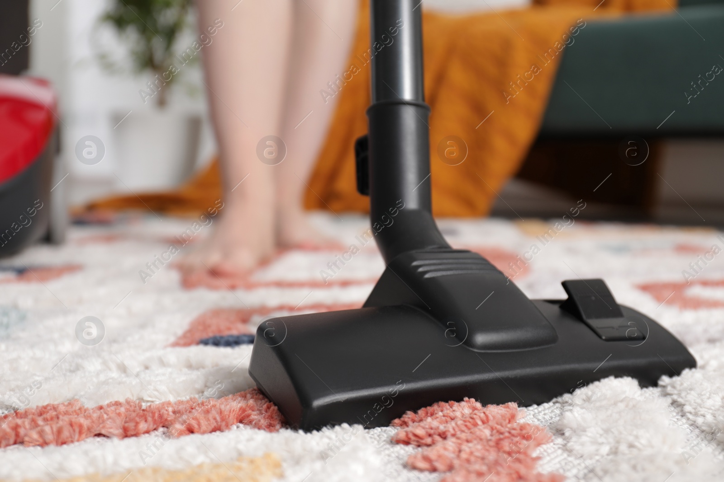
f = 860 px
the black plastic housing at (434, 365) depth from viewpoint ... 49.4 centimetres
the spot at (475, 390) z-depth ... 49.6 centimetres
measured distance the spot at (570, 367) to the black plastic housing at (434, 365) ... 8.3 centimetres
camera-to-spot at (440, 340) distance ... 50.5 centimetres
